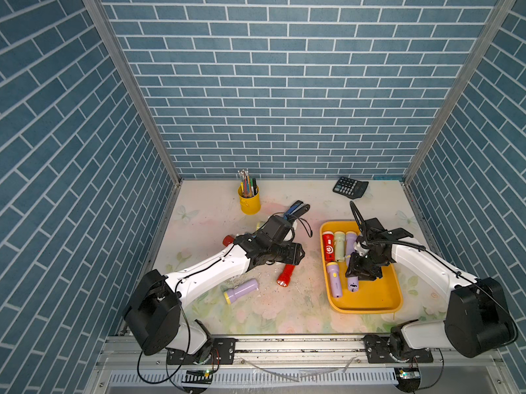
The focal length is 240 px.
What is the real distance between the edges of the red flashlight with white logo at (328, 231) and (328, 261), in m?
0.123
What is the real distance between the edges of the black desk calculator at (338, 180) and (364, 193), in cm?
14.5
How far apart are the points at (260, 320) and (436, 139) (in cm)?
103.8
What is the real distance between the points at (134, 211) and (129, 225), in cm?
5.7
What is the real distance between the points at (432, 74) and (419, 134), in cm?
26.3
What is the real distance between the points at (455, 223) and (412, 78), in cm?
57.4
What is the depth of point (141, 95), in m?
0.932
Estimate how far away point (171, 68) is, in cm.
87.0
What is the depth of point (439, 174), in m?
1.043
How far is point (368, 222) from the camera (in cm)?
73.2
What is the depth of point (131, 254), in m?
0.907
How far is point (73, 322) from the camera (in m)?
0.654
